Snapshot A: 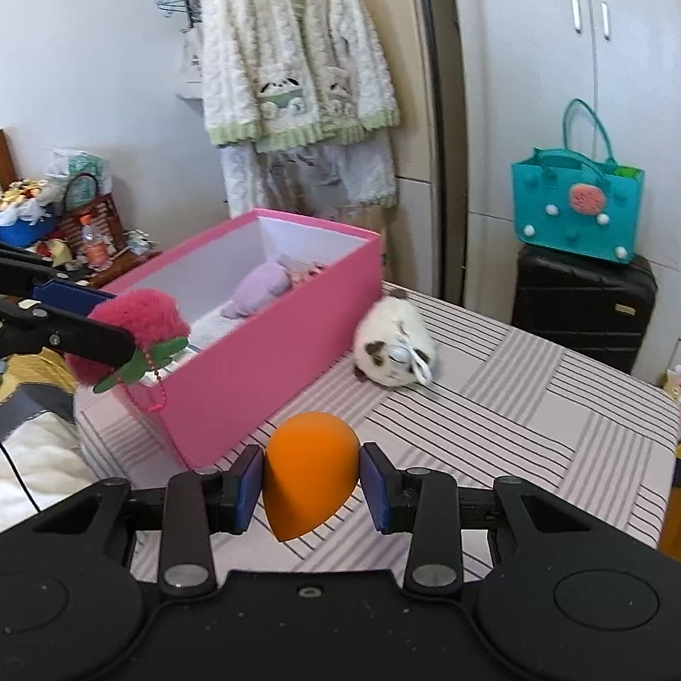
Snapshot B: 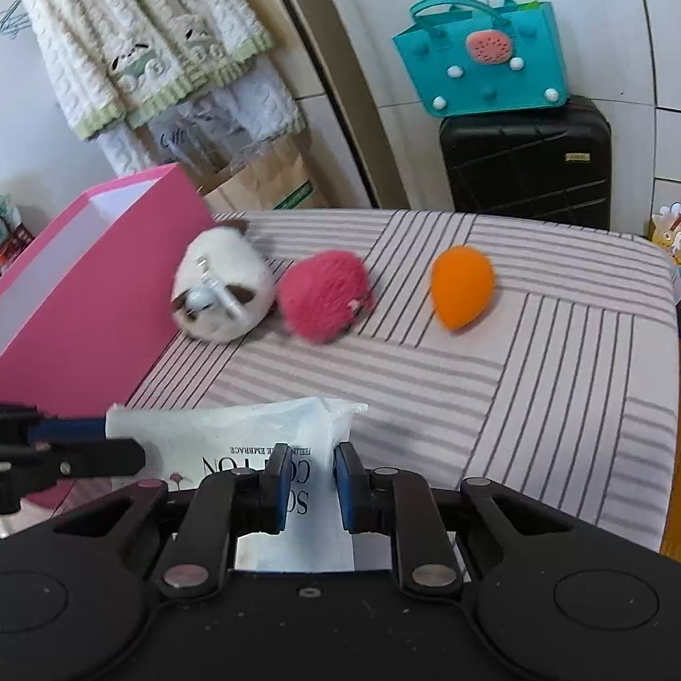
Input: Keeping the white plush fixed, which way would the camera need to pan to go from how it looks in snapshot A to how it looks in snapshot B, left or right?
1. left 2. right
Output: 2. right
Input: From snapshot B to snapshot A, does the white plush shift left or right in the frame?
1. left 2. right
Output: 2. right
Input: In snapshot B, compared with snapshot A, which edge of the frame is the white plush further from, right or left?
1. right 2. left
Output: 1. right
